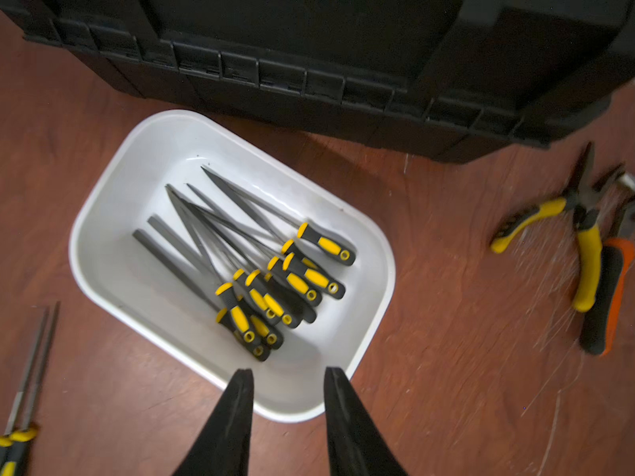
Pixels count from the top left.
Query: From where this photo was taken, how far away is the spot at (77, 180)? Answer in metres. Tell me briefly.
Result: Depth: 0.254 metres.
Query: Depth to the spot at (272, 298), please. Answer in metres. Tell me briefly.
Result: 0.242 metres or so.
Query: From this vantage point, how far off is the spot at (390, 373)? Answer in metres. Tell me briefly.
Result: 0.279 metres or so.
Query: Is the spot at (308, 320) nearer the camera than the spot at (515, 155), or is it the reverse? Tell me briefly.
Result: Going with the spot at (308, 320).
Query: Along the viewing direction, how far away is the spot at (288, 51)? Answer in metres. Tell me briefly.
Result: Estimated at 0.158 metres.
